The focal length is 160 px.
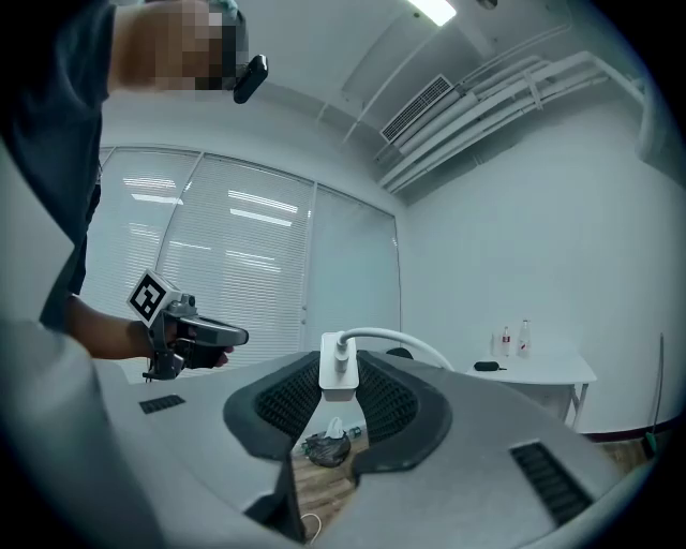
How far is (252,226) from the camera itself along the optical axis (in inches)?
47.40

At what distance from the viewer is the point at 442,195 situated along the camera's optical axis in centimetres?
174.3

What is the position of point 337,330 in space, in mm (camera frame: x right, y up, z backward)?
(-19, -529, -1365)

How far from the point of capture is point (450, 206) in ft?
5.34

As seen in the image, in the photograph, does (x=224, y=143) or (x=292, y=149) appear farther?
(x=292, y=149)

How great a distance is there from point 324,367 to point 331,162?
2.15 m

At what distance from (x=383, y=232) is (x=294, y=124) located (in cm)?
180.8

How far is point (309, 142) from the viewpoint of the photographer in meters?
1.66

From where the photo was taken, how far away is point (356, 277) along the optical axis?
1.58 m

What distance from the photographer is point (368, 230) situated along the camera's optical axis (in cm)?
178.0

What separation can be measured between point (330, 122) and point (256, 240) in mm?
2102

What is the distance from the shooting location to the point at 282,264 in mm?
1263

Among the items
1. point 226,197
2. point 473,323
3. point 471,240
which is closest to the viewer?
point 226,197

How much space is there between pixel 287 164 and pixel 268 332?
1.61 m

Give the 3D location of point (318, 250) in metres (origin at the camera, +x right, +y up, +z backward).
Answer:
(-0.184, 0.182, -1.442)

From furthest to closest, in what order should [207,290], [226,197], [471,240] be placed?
[471,240] > [226,197] > [207,290]

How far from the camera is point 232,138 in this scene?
47.72 inches

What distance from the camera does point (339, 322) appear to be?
1395 mm

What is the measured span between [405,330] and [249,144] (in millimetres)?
2664

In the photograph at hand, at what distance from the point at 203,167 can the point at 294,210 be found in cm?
96.2

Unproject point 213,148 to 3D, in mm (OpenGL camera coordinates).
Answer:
(-1226, 1194, -1113)

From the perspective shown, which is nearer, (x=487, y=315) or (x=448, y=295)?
(x=487, y=315)

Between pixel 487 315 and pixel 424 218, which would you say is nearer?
pixel 487 315
